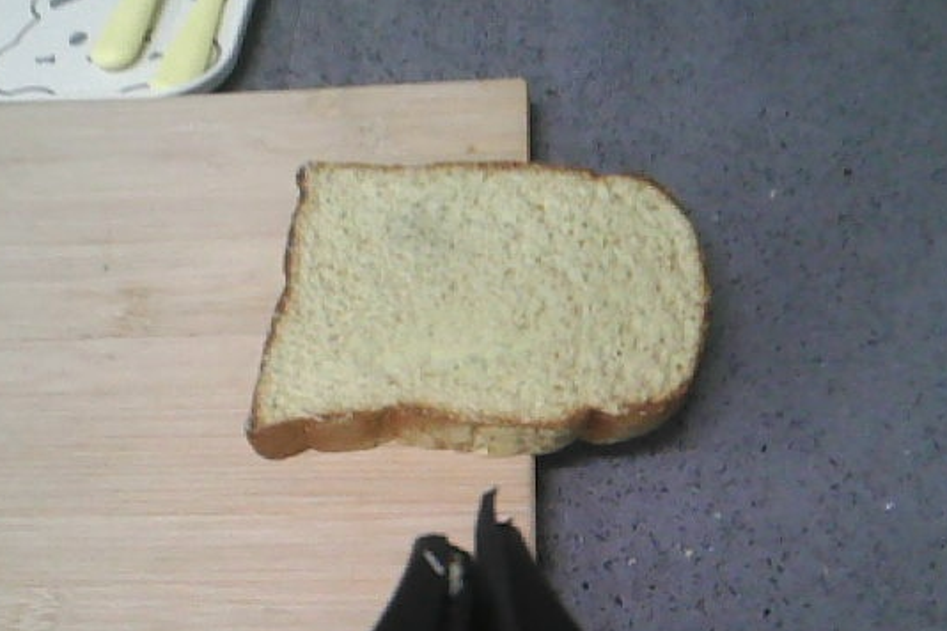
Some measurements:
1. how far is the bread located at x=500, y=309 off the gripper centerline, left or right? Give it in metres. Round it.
0.01 m to the right
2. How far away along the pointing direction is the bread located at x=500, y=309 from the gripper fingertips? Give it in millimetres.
approx. 169 mm
